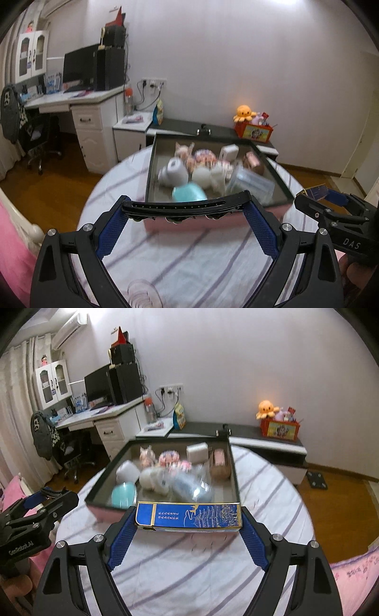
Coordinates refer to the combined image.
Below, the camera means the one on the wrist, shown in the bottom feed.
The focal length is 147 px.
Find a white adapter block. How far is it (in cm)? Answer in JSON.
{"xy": [197, 450], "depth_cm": 34.8}
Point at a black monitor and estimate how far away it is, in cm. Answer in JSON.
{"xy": [97, 387], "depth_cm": 122.0}
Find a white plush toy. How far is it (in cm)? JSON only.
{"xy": [151, 481], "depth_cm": 27.7}
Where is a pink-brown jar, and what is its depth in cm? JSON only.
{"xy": [220, 464], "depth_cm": 28.6}
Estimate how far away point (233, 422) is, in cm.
128.6
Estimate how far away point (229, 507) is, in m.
0.098
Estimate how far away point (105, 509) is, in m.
0.220
